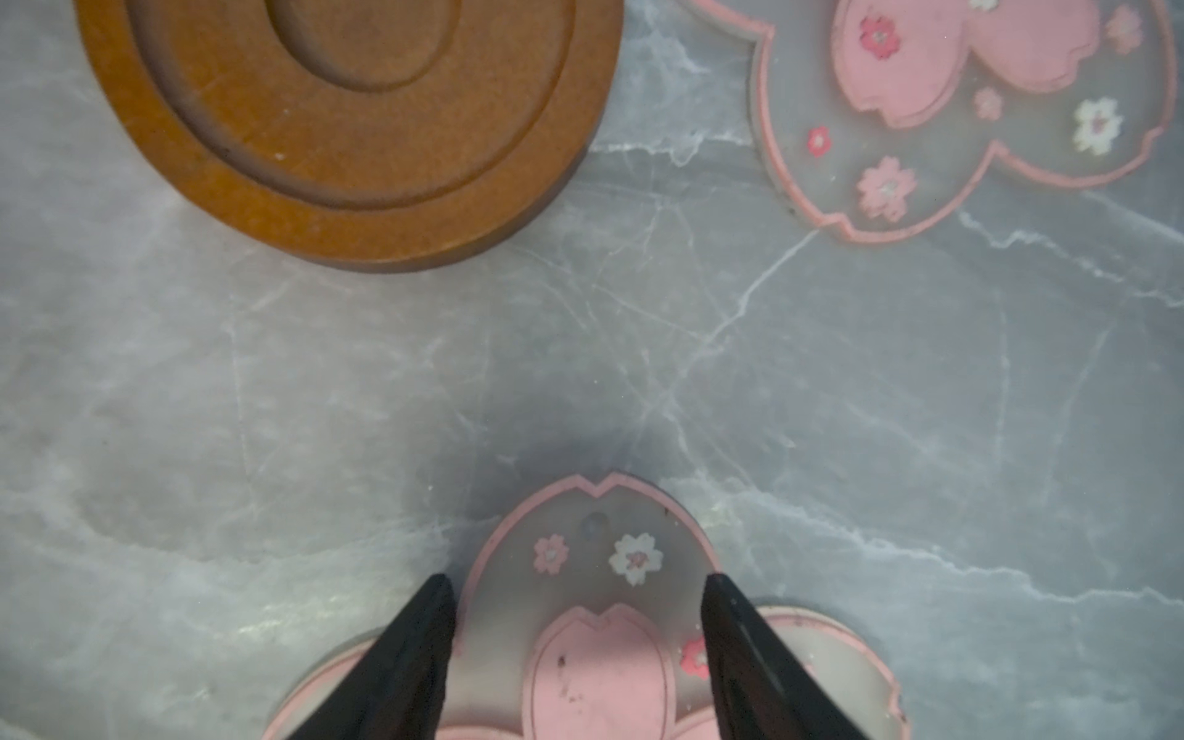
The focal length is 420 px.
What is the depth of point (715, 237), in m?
0.105
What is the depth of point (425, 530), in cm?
9.9
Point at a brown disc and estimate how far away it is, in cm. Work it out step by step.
Pixel: (376, 132)
Opposite edges: (130, 135), (592, 135)
Span in pixels = 592 - 130 = 462 px
Actual span ≈ 9.3 cm
Depth = focal length × actual span / span in pixels = 420 × 9.3 / 462 = 8.5 cm
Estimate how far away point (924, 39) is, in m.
0.108
